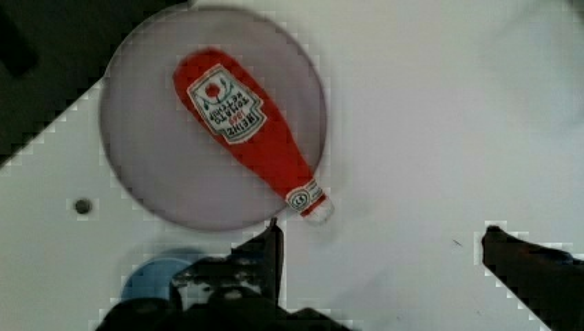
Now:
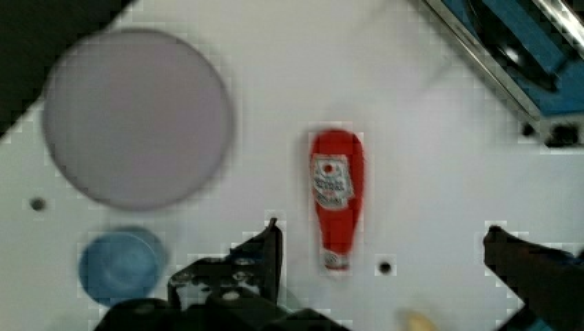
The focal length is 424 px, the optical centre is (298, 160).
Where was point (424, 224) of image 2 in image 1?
[337, 223]
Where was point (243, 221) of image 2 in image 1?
[103, 197]
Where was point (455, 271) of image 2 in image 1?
[367, 285]
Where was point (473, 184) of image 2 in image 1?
[401, 180]
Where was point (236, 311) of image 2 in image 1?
on the gripper
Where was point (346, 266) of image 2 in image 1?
hidden
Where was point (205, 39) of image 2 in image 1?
out of view
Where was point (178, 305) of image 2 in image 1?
on the gripper
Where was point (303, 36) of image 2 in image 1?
out of view
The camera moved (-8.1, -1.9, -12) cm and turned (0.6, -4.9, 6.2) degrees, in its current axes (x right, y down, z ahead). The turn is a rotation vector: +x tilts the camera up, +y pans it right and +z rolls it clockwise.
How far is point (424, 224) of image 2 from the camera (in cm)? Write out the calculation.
Match in image 1: (337, 223)
Lens distortion: small
Corrected for the turn = (337, 223) rotated by (-0.6, 4.9, -6.2) degrees = (381, 222)
Disparity in x = 381 - 424 = -43 px
Pixels from centre = 381 - 298 = 83 px
Depth = (focal length × move right - pixels from centre × move ahead) / disparity = (424 × (-8.1) - 83 × (-12)) / (-43) = (-3434.4 - (-996)) / (-43) = -2438.4 / (-43) = 56.7 cm
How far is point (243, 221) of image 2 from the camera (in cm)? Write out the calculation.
Match in image 1: (103, 197)
Lens distortion: small
Corrected for the turn = (103, 197) rotated by (-0.6, 4.9, -6.2) degrees = (150, 218)
Disparity in x = 150 - 243 = -93 px
Pixels from centre = 150 - 298 = -148 px
Depth = (focal length × move right - pixels from centre × move ahead) / disparity = (424 × (-8.1) - (-148) × (-12)) / (-93) = (-3434.4 - 1776) / (-93) = -5210.4 / (-93) = 56.0 cm
